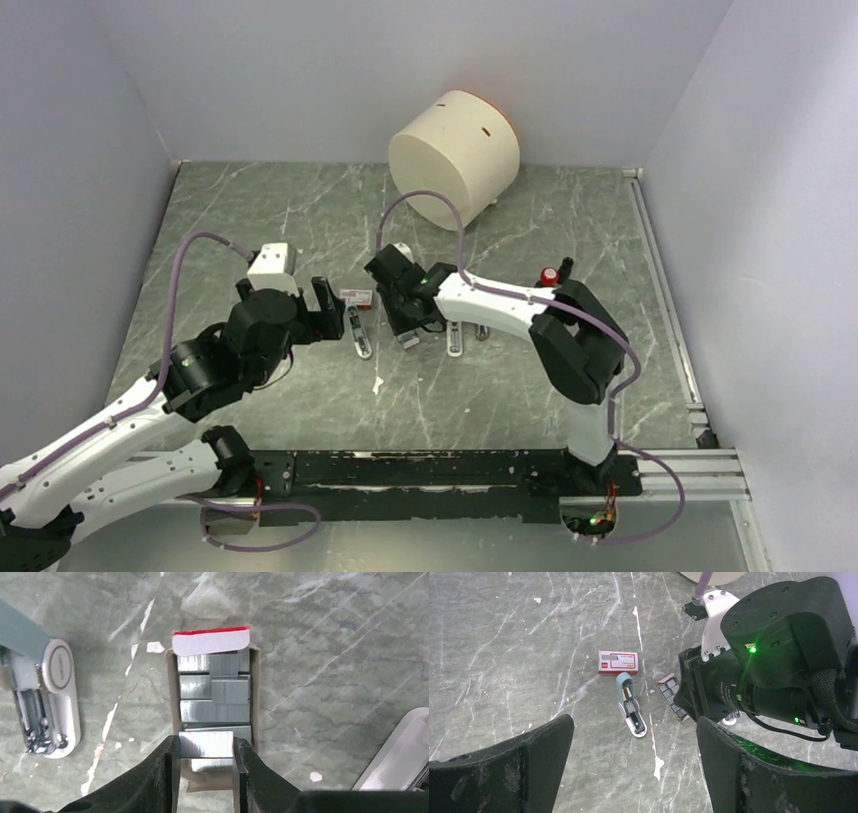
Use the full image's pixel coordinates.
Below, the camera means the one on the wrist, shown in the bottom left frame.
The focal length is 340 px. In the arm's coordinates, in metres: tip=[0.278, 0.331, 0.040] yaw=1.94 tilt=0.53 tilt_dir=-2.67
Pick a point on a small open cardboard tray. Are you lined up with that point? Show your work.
Small open cardboard tray: pixel (254, 705)
Spot straight below the gripper: (212, 724)
Offset right in the picture ≈ 0.022 m
Offset up in the picture ≈ 0.009 m
Picture right, in the arm's axes = (cos(yaw), sin(yaw)) = (cos(1.94), sin(1.94)) = (-0.361, 0.933)
Picture up, in the arm's axes = (-sin(yaw), cos(yaw)) = (-0.933, -0.361)
Move = offset right × picture right + offset up × picture up = 0.022 × (-0.361, 0.933) + 0.009 × (-0.933, -0.361) = (-0.016, 0.017) m
New position = tip + move = (0.278, 0.331) + (-0.016, 0.017) = (0.262, 0.348) m
Distance to move = √((-0.016)² + 0.017²) = 0.023 m
Lined up (within 0.02 m)? 0.023 ≥ 0.02, so no
